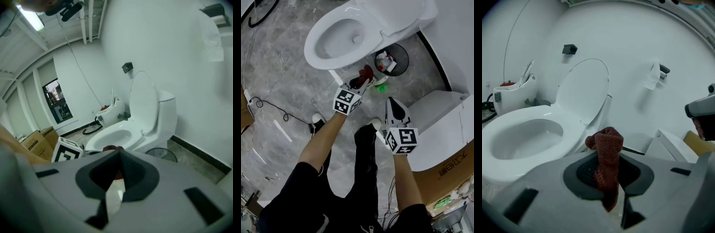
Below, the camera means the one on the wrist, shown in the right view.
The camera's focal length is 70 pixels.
Input: Please compute the straight-line distance between the cloth at x=607, y=155 and the point at x=584, y=117. Give it in cm. Roughly is fine.
Output: about 35 cm
Input: How far back from the point at x=572, y=130 is the point at x=584, y=117 along the optical axis in cm? Roughly is fine.
Output: about 11 cm
Input: Give me the direct distance from the point at x=572, y=130 to the point at x=604, y=82. Give it in cm. Roughly is fine.
Output: about 32 cm
